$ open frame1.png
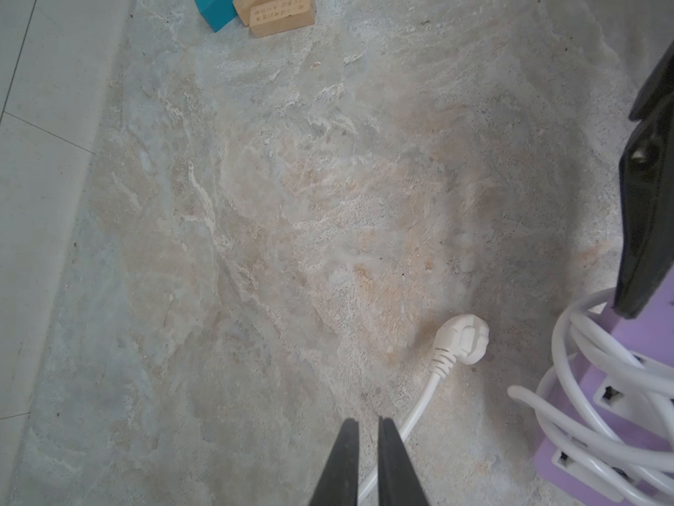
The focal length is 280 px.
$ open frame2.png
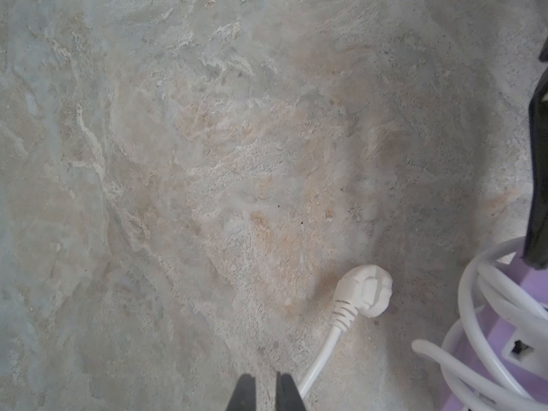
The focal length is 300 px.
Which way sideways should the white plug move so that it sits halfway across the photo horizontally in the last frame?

left

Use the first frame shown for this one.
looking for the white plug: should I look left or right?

right

